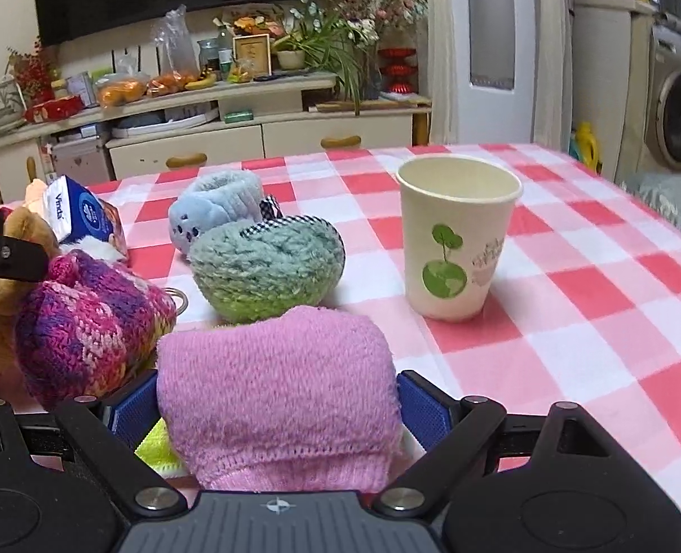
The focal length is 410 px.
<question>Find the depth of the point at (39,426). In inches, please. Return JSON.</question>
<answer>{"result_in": 2.8}</answer>
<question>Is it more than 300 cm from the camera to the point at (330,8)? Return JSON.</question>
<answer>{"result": false}</answer>
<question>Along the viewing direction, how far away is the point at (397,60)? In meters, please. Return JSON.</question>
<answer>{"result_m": 1.395}</answer>
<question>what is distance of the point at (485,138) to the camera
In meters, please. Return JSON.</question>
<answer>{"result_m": 1.252}</answer>
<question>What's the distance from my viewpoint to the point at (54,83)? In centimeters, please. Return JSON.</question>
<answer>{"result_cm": 120.3}</answer>
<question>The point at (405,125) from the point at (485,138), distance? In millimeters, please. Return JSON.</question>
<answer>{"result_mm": 272}</answer>
